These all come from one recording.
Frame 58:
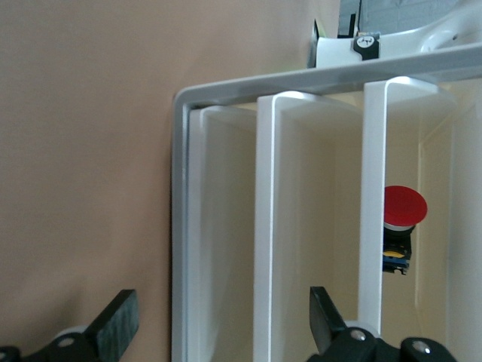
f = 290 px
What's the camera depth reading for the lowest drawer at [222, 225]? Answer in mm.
About 259mm.

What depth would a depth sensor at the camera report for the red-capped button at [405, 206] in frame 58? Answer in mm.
I'd say 220mm.

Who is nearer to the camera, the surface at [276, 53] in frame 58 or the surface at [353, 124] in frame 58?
It looks like the surface at [353, 124] in frame 58 is nearer.

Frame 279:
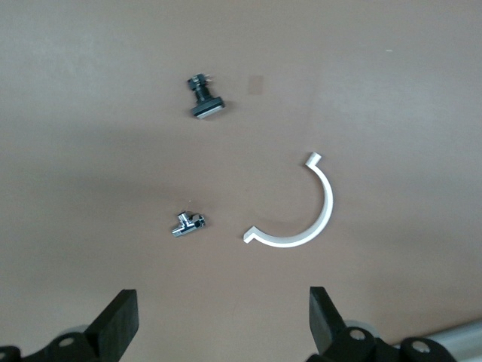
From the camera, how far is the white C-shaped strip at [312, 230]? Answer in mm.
Roughly 512mm.

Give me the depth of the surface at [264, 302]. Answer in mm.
Looks like 559mm.

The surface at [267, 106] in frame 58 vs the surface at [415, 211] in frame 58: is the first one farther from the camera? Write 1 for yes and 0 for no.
0

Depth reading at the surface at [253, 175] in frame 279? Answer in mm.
I'd say 500mm.

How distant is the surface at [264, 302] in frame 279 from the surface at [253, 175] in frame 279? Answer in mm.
My estimate is 249mm.

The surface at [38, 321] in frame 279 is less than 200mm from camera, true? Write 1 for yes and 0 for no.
0

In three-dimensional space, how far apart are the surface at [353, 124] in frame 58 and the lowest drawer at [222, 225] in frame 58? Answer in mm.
The distance is about 148mm.

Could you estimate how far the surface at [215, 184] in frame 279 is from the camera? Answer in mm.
Roughly 504mm from the viewpoint.

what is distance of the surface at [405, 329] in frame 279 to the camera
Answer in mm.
Roughly 569mm from the viewpoint.

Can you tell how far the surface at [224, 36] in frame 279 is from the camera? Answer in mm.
About 447mm.

